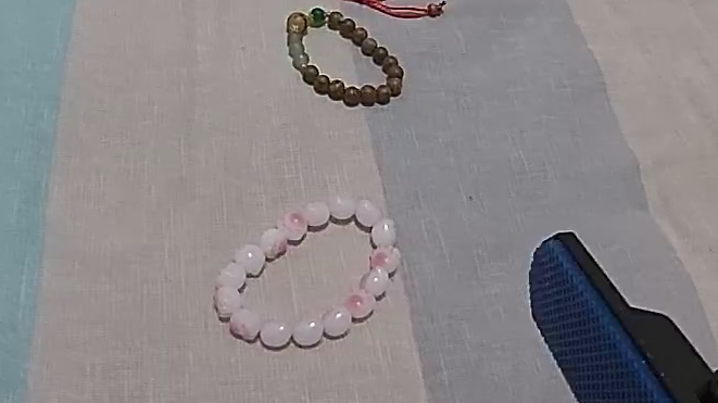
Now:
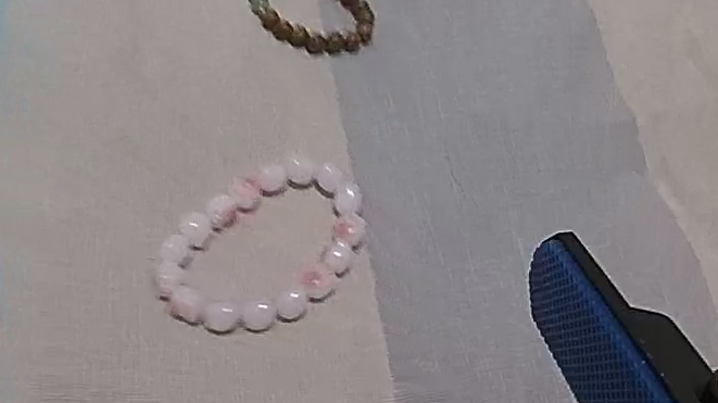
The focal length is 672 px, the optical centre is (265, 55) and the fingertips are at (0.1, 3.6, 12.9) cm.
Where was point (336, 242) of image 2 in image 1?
[374, 270]
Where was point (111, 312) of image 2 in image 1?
[175, 332]
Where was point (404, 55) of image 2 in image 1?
[430, 106]
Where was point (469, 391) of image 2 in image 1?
[492, 399]
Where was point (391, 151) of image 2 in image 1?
[420, 191]
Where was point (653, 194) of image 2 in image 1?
[655, 229]
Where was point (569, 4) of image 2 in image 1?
[578, 58]
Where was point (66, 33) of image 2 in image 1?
[124, 83]
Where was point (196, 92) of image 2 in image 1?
[246, 139]
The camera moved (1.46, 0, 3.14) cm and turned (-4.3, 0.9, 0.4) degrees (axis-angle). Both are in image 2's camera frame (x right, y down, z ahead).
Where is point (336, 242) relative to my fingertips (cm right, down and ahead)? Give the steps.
In image 1: (374, 270)
Lens distortion: too large to triangulate
Depth by eye ≈ 23.0 cm
Right of the camera ≈ 2.5 cm
Down from the camera ≈ 6.6 cm
Offset = (right, down, depth) - fingertips = (2.5, 6.6, 23.0) - (0.1, 3.6, 12.9) = (2.4, 3.0, 10.1) cm
Between the fingers? no
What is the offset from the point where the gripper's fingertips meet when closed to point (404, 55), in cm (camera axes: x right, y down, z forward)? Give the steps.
In image 1: (430, 106)
Lens distortion: too large to triangulate
Depth by eye ≈ 29.3 cm
Right of the camera = (x - centre x) × depth / focal length = (404 - 265) × 29.3 / 672 = 6.1 cm
Down from the camera = (y - centre y) × depth / focal length = (55 - 55) × 29.3 / 672 = 0.0 cm
Offset = (right, down, depth) - fingertips = (6.1, 0.0, 29.3) - (0.1, 3.6, 12.9) = (6.0, -3.6, 16.4) cm
Between the fingers? no
